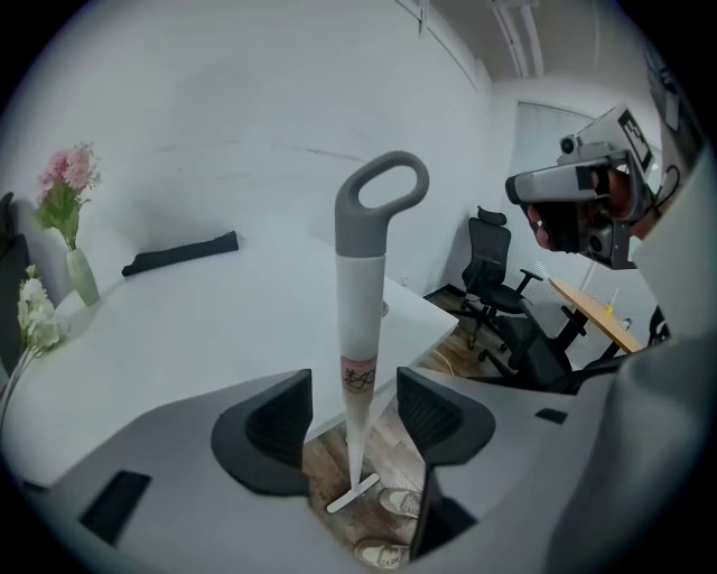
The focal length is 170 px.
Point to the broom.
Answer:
(361, 293)

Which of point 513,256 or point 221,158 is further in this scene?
point 513,256

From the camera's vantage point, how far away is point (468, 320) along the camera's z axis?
155.3 cm

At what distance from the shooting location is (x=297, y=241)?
0.542m

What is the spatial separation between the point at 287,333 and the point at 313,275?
0.548ft

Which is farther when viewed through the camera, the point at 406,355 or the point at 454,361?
the point at 454,361

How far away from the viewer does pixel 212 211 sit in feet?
1.353

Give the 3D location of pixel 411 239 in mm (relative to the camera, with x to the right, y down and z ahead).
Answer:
(383, -324, 1123)

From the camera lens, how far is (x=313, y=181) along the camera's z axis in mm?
570

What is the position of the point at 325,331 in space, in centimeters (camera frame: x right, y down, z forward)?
(-4.3, 6.3, 22.5)

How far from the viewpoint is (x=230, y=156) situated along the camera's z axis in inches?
14.39

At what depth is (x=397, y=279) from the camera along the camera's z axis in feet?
4.096

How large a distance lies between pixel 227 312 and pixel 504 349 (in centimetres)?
195.6

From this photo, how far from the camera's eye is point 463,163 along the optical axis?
1.091 meters

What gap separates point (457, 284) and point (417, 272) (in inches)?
36.92

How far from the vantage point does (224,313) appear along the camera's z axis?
0.225 metres

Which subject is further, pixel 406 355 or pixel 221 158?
pixel 221 158

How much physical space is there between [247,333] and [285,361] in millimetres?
74
